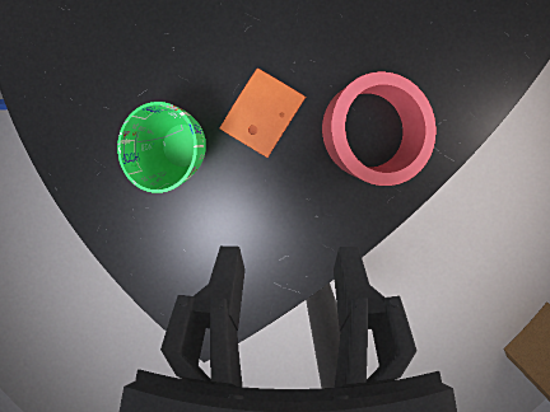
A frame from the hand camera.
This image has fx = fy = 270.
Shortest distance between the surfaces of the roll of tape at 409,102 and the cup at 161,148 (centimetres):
10.5
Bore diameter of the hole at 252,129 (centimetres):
0.9
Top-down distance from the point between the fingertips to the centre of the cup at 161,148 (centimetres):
11.6
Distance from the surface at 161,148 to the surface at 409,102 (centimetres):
24.5
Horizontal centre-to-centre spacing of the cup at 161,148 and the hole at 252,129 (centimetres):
7.4
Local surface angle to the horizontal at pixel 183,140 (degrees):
0
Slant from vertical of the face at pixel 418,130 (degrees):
0
